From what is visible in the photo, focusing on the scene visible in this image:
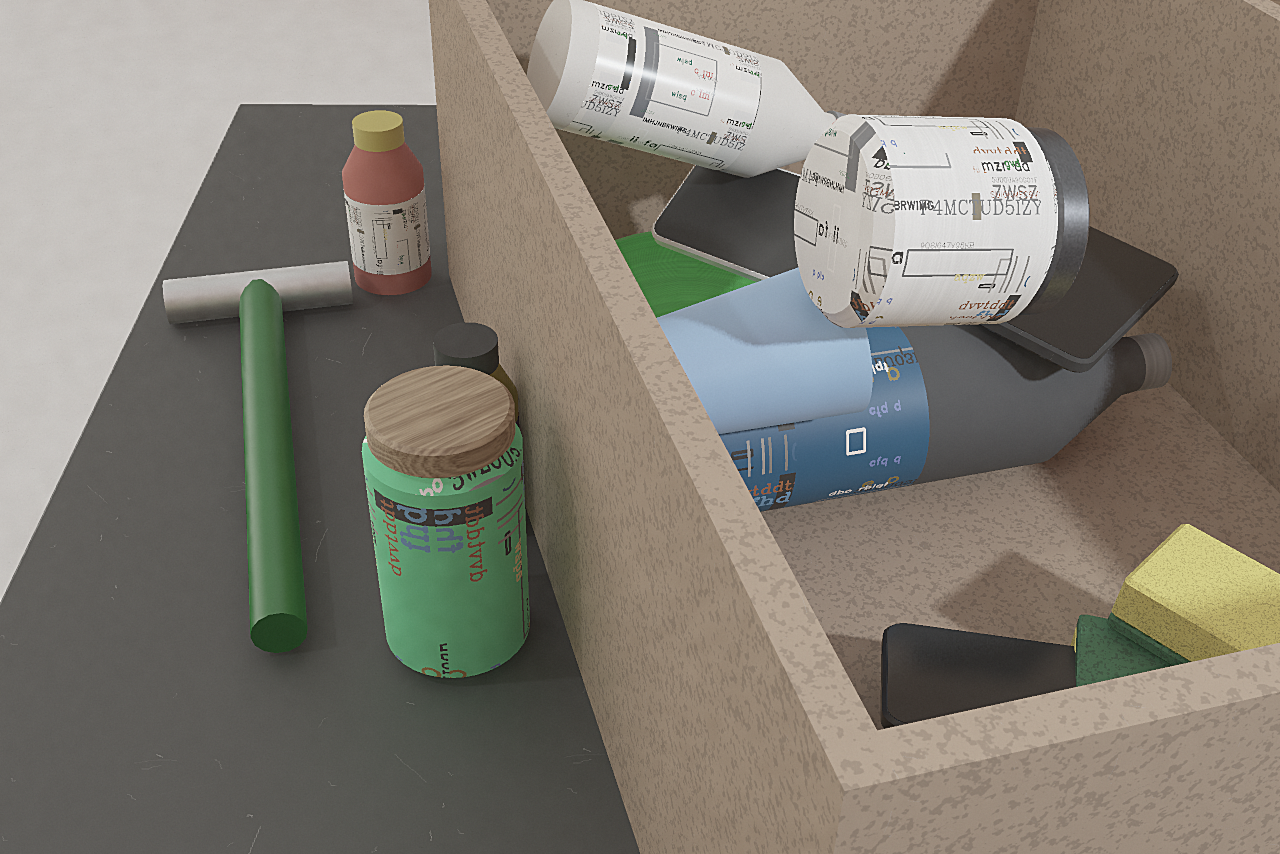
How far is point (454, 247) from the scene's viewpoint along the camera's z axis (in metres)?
0.83

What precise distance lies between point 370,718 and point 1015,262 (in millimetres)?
330

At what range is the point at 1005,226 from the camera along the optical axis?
52.3 cm

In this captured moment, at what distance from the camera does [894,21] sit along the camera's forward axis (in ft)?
2.78

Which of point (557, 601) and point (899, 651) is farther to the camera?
point (557, 601)

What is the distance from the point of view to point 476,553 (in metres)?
0.56

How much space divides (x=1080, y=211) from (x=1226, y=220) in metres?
0.24

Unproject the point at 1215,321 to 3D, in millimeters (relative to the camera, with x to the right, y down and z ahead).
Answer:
(316, -58, 748)

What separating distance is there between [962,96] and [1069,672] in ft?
1.50

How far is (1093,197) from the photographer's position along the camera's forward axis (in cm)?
84.2

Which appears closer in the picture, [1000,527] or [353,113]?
[1000,527]

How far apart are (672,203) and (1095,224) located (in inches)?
10.86

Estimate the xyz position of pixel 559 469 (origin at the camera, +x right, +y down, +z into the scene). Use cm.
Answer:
(-3.5, 1.8, 58.5)

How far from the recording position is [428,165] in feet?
3.31

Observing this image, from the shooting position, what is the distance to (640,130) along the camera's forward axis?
27.56 inches

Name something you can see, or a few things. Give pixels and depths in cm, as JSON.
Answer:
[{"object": "hammer", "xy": [266, 425], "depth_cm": 71.1}]

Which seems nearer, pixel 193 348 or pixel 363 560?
pixel 363 560

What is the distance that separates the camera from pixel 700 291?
846 millimetres
